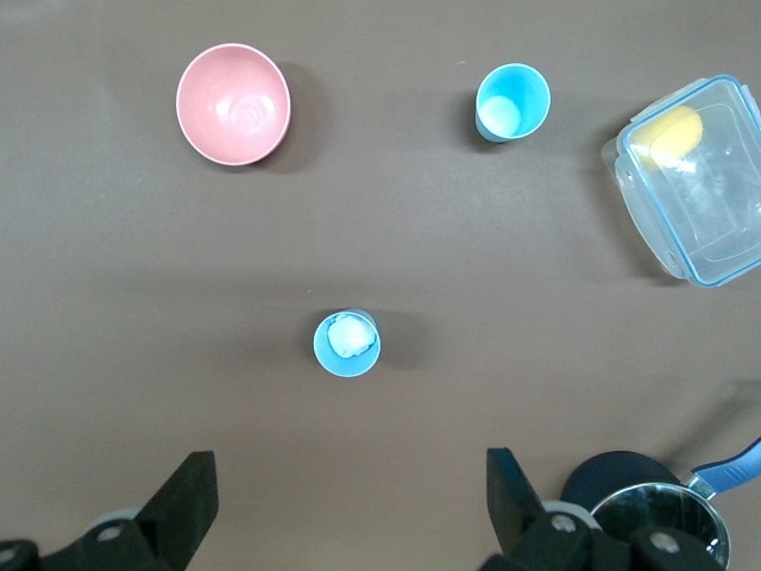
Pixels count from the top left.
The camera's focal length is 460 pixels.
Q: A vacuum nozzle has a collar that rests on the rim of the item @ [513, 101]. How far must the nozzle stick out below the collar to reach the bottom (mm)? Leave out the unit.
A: 73
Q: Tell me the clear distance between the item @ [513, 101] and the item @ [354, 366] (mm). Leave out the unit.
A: 252
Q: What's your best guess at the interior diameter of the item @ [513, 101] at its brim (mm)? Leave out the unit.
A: 67
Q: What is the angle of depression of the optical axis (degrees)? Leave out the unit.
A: 82
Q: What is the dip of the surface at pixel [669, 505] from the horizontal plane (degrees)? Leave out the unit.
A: 12
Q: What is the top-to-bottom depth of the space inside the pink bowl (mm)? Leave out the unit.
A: 37
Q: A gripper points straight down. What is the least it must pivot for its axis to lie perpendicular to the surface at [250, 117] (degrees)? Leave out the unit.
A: 1
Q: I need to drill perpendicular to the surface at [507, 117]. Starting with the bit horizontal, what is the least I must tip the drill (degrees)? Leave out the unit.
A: 88
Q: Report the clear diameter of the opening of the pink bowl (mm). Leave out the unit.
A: 123
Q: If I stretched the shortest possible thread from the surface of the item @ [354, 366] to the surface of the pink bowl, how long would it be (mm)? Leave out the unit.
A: 212
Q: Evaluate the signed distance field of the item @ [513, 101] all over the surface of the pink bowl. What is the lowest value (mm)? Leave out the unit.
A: 216
